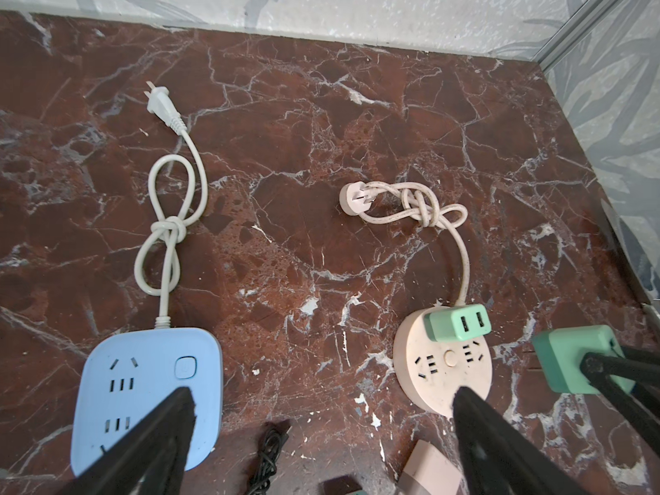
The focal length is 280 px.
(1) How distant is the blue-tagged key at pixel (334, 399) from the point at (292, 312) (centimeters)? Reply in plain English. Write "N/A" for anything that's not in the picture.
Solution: N/A
(2) Point to the blue power strip, then give the depth in centimeters. Write "N/A" for anything that's not in the picture.
Solution: (145, 386), 21.1 cm
